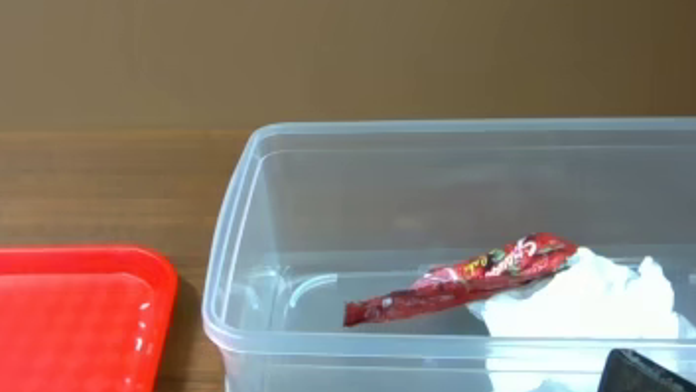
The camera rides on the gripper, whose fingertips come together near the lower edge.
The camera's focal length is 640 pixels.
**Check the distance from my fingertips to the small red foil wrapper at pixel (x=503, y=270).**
~298 mm.

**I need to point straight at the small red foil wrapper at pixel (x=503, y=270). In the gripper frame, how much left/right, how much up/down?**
Right: 120 mm, down: 146 mm.

